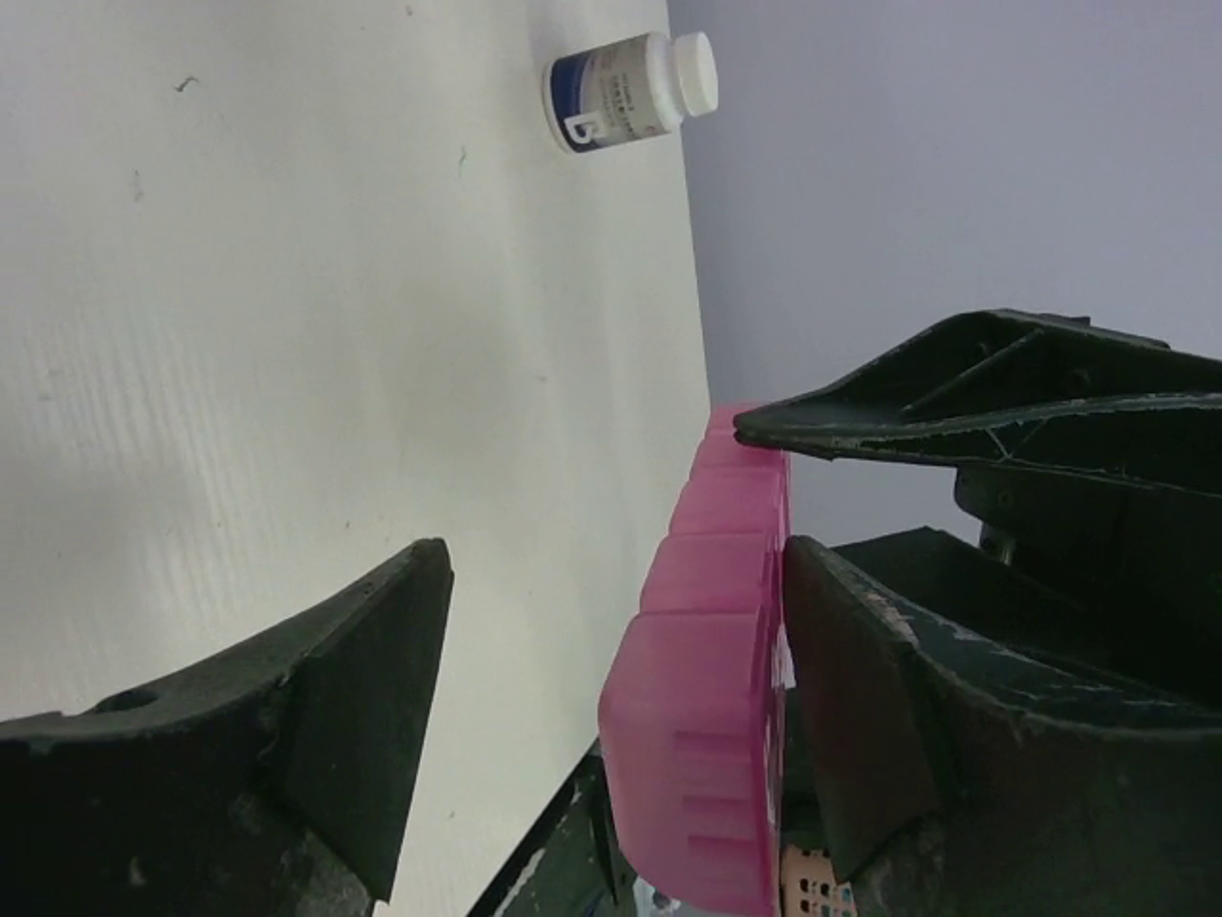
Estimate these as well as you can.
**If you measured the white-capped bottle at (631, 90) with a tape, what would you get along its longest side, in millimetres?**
About 92 mm.

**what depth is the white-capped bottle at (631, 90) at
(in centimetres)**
About 38.5 cm.

